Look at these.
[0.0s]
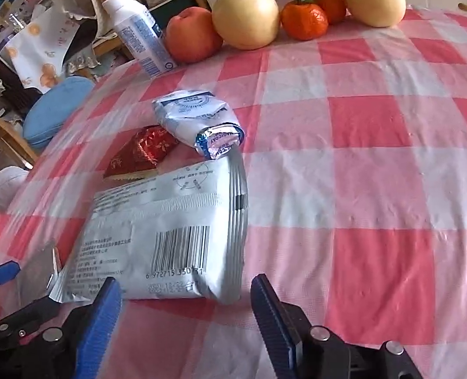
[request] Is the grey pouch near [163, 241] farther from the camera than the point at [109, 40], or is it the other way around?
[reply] The point at [109, 40]
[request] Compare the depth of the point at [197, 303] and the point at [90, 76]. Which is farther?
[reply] The point at [90, 76]
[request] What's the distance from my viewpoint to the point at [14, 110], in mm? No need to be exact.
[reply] Approximately 1280mm
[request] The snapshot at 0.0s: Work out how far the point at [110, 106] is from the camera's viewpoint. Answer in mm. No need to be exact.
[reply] Approximately 350mm
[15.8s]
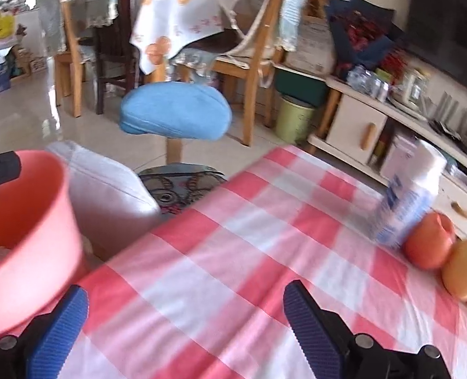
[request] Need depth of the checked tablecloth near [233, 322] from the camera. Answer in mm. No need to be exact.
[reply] Approximately 195mm
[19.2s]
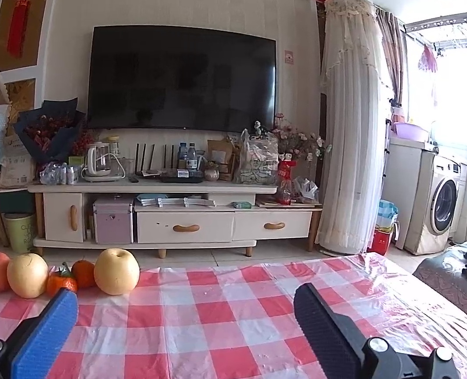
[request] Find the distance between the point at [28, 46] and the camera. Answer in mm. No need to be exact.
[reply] Approximately 1242mm
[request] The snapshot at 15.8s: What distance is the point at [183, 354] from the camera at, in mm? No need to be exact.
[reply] Approximately 165mm
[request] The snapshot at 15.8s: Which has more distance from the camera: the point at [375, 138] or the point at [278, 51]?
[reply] The point at [278, 51]
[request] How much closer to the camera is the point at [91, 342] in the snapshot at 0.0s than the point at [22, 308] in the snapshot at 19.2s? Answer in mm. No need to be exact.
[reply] 236mm
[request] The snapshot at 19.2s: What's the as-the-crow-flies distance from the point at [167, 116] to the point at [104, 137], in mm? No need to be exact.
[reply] Approximately 420mm
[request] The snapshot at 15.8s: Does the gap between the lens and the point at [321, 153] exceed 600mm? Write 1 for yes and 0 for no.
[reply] 1
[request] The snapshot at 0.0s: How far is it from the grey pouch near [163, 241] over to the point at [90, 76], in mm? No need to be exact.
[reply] Approximately 1596mm
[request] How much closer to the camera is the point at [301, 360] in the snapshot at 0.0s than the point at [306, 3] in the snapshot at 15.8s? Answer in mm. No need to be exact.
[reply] 1152mm
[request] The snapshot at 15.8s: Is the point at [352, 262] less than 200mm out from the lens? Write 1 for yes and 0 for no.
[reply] 0
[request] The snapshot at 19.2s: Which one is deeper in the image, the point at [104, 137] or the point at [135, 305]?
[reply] The point at [104, 137]
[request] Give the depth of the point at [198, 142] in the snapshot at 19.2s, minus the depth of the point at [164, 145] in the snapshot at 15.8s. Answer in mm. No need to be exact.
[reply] 414mm
